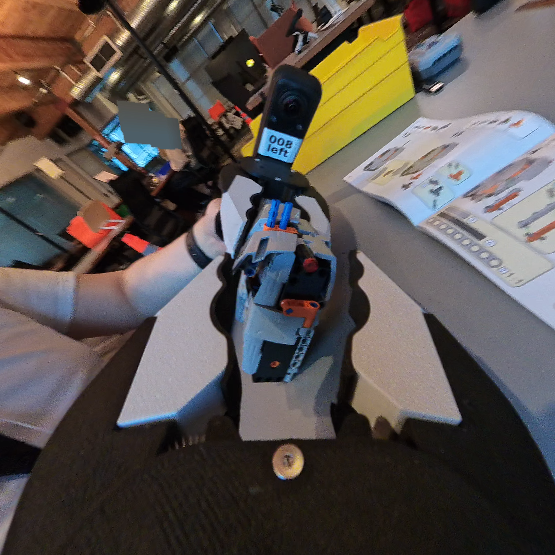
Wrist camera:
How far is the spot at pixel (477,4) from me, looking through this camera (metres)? 0.435 m
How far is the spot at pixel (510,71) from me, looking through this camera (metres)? 0.286 m
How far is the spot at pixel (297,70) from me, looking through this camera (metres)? 0.226 m
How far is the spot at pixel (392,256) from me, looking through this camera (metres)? 0.225 m
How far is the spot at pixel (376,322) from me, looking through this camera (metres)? 0.086 m
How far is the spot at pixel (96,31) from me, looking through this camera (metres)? 5.098 m
